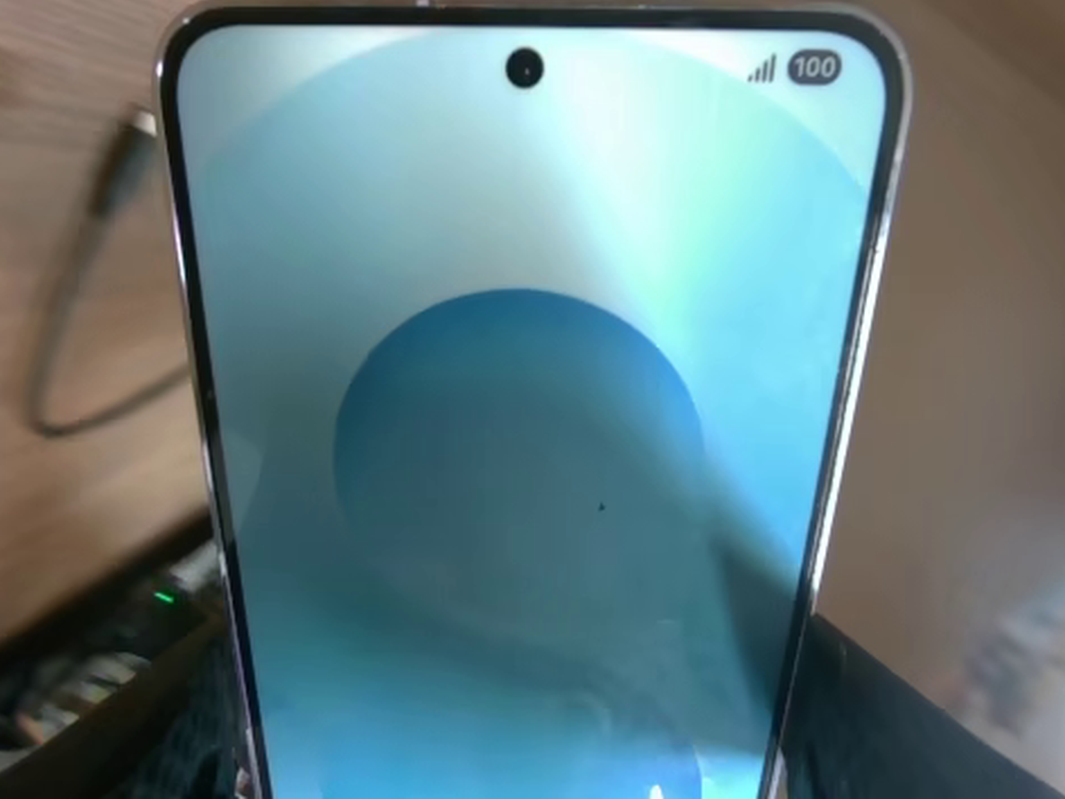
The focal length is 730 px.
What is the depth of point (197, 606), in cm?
55.1
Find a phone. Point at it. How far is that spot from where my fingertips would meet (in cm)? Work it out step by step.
Where the fingertips would meet: at (506, 654), depth: about 9.5 cm
Phone: at (535, 204), depth: about 7.3 cm
Forward = object depth - fingertip depth = 7.3 - 9.5 = -2.2 cm
Right of the fingertips: about 0.3 cm
Down from the fingertips: about -5.3 cm
Straight-line distance = sqrt(forward^2 + right^2 + down^2) = sqrt((-2.2)^2 + 0.3^2 + (-5.3)^2) = 5.7 cm
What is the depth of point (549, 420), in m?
0.081
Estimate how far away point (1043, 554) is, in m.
0.891
